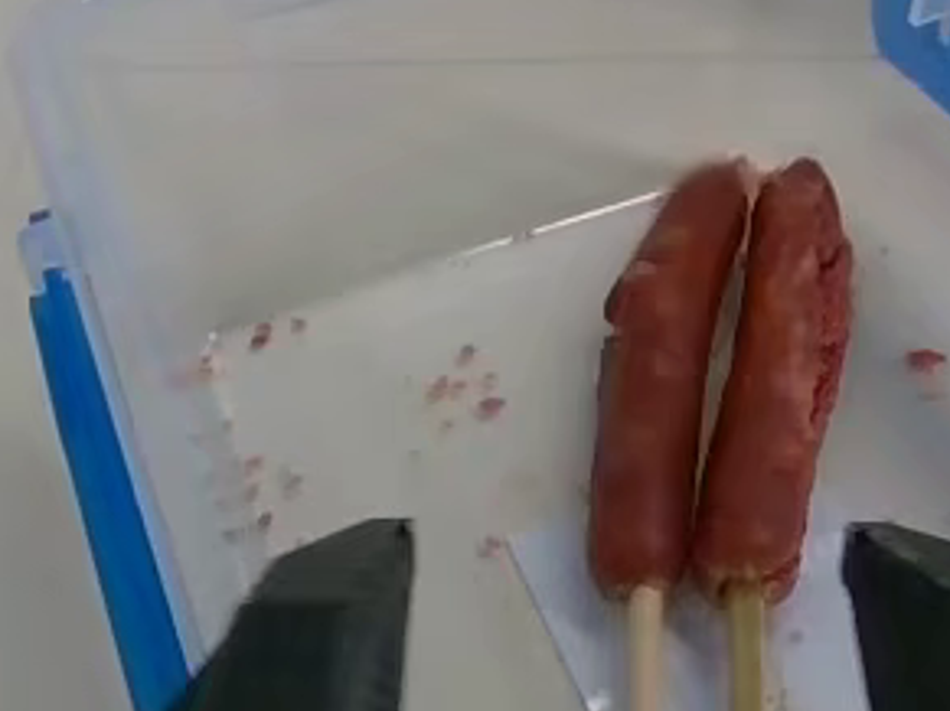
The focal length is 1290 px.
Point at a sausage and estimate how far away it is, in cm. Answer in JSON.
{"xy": [670, 288], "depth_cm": 21.7}
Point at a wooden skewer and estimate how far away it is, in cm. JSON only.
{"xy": [742, 601], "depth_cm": 18.5}
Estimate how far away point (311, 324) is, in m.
0.24
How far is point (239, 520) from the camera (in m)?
0.21
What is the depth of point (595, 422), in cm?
21.5
